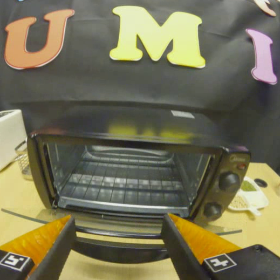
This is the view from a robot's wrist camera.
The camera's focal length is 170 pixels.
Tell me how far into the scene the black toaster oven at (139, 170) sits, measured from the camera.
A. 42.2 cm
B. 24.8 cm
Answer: A. 42.2 cm
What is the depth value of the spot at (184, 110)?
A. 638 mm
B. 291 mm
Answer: A. 638 mm
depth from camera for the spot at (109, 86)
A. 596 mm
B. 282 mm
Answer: A. 596 mm
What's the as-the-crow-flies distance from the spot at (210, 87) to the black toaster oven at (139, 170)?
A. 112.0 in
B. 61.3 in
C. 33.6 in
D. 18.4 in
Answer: D. 18.4 in
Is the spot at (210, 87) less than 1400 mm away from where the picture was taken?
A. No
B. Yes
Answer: B. Yes
